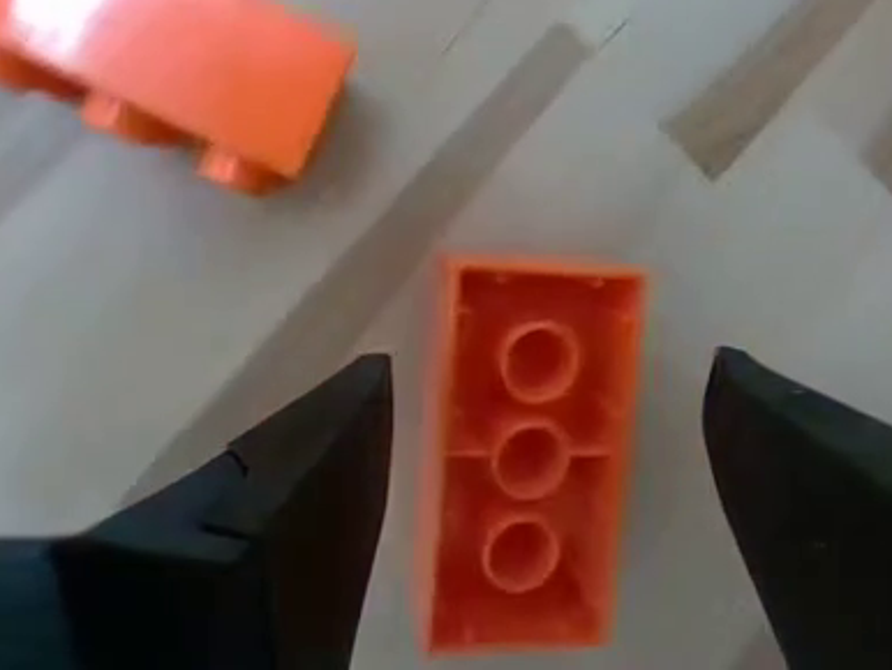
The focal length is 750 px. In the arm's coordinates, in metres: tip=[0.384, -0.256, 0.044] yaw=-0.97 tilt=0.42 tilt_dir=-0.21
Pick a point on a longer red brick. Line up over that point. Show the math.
Longer red brick: pixel (65, 8)
Where the gripper would land: (525, 381)
Error right in the picture ≈ -0.062 m
Error up in the picture ≈ 0.052 m
Picture right, in the arm's axes = (cos(yaw), sin(yaw)) = (cos(-0.97), sin(-0.97)) = (0.565, -0.825)
Picture up, in the arm's axes = (-sin(yaw), cos(yaw)) = (0.825, 0.565)
Move = error right × picture right + error up × picture up = -0.062 × (0.565, -0.825) + 0.052 × (0.825, 0.565) = (0.008, 0.081) m
New position = tip + move = (0.384, -0.256) + (0.008, 0.081) = (0.392, -0.175) m
Distance to move = √(0.008² + 0.081²) = 0.081 m
Lined up to begin with (within 0.02 m)? 0.081 ≥ 0.02, so no
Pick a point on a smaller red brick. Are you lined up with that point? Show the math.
Smaller red brick: pixel (530, 444)
Where the gripper would land: (525, 381)
Error right in the picture ≈ 0.000 m
Error up in the picture ≈ -0.010 m
Picture right, in the arm's axes = (cos(yaw), sin(yaw)) = (cos(-0.97), sin(-0.97)) = (0.565, -0.825)
Picture up, in the arm's axes = (-sin(yaw), cos(yaw)) = (0.825, 0.565)
Move = error right × picture right + error up × picture up = 0.000 × (0.565, -0.825) + (-0.010) × (0.825, 0.565) = (-0.008, -0.006) m
New position = tip + move = (0.384, -0.256) + (-0.008, -0.006) = (0.376, -0.262) m
Distance to move = √((-0.008)² + (-0.006)²) = 0.010 m
Lined up (within 0.02 m)? 0.010 < 0.02, so yes
